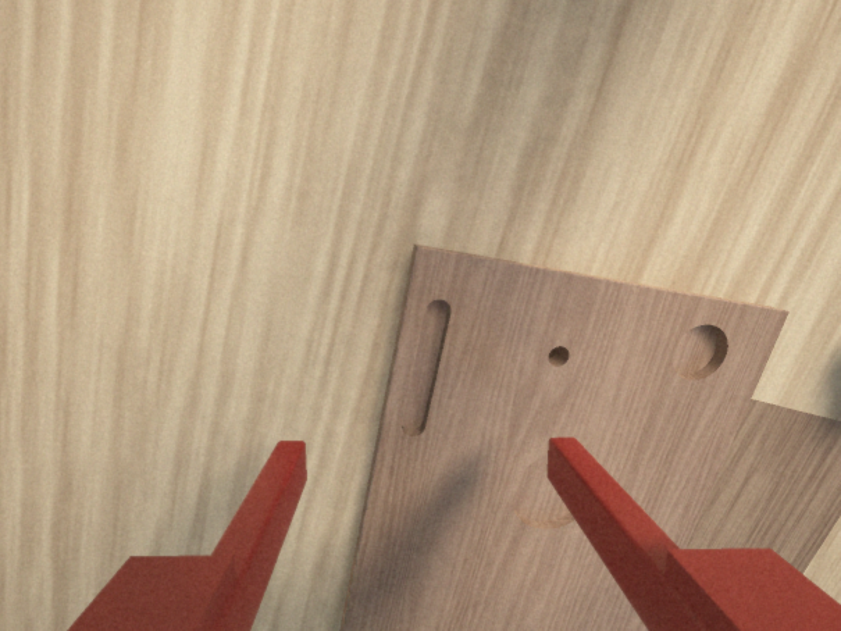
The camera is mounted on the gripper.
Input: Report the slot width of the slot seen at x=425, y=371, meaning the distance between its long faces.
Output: 1cm
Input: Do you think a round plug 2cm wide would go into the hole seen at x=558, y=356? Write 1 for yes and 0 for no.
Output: 0
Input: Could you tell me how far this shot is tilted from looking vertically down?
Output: 20 degrees
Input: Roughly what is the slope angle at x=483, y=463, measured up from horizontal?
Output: 0 degrees
